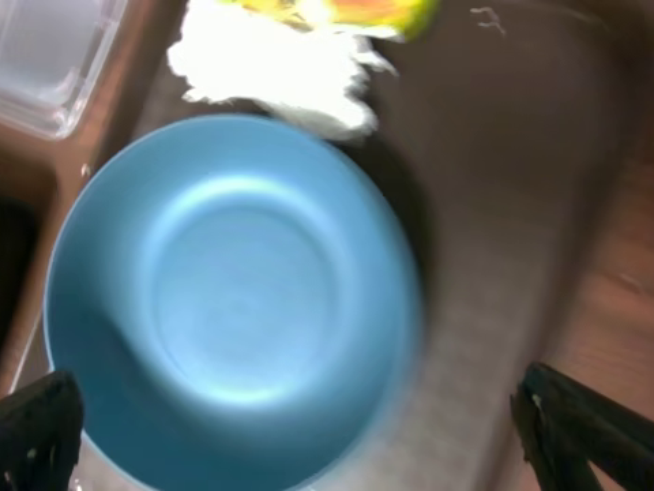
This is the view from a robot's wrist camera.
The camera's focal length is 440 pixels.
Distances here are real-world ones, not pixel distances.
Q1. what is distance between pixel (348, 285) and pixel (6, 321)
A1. About 9.5 inches.

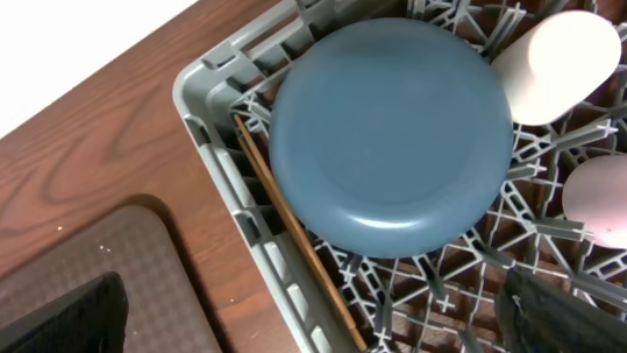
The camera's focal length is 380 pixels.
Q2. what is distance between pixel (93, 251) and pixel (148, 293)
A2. About 3.5 inches.

